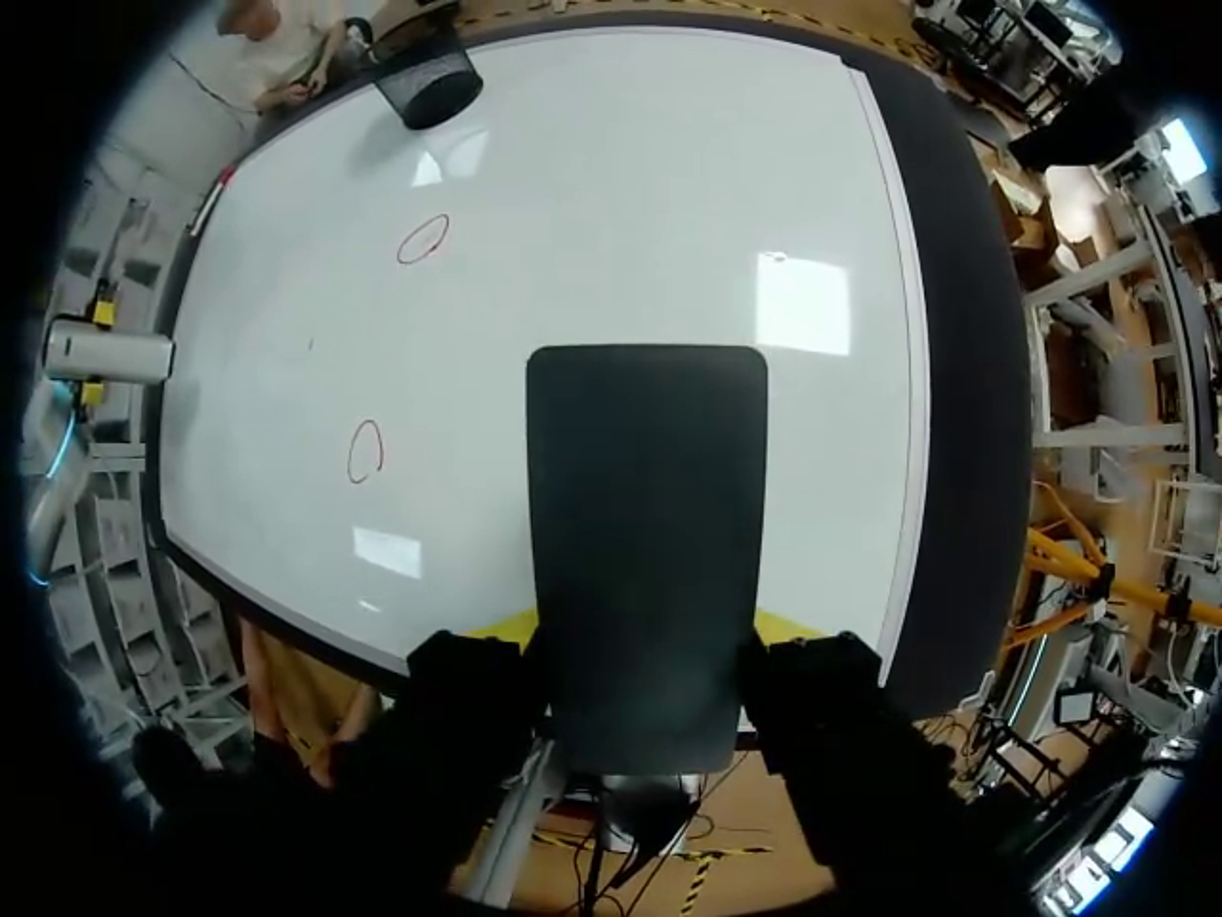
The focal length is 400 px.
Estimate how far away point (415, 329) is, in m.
0.228
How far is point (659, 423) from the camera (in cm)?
8.1
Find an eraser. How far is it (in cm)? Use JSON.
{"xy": [646, 543], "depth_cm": 8.4}
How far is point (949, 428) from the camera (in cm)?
21.0
